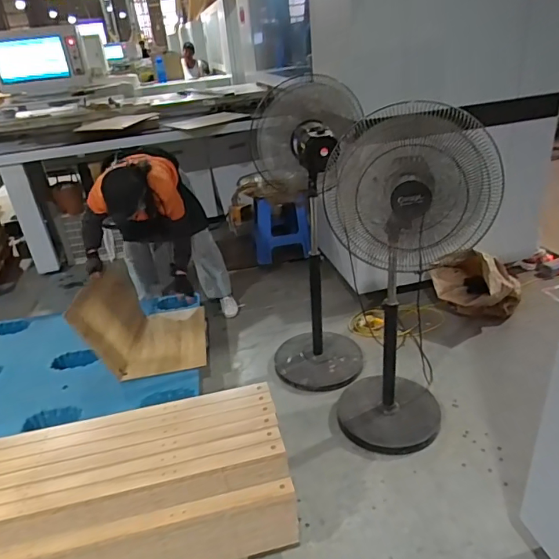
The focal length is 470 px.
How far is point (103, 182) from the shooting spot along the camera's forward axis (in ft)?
6.196

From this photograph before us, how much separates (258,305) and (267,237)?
1.660 ft

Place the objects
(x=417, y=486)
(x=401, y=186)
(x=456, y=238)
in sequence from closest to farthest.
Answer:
(x=401, y=186) → (x=456, y=238) → (x=417, y=486)

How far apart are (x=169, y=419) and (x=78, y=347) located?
1089 mm

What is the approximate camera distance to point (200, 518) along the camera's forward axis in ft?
3.927

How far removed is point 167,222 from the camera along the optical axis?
2.156 m

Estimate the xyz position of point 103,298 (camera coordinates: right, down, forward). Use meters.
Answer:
(-0.808, 0.089, 2.136)

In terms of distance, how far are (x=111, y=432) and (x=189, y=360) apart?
68.4cm

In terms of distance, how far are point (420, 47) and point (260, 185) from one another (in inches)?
44.76

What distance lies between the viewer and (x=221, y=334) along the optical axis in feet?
7.818

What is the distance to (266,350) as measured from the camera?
2.237m

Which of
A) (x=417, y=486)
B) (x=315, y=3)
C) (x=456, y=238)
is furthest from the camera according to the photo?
(x=315, y=3)

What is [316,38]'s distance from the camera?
215.4cm

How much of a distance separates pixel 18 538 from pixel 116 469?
0.862 ft

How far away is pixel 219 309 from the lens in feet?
8.456

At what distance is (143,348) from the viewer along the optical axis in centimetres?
213.5

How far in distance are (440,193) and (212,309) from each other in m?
1.577

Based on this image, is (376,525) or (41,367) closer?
(376,525)

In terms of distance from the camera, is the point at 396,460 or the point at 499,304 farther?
the point at 499,304

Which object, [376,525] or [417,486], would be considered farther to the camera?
[417,486]

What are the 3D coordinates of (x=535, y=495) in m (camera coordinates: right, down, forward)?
(0.681, 0.574, 1.237)

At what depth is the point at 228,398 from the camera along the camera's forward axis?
1.430m

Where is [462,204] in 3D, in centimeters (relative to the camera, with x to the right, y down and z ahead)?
(49.6, -20.2, 126.1)
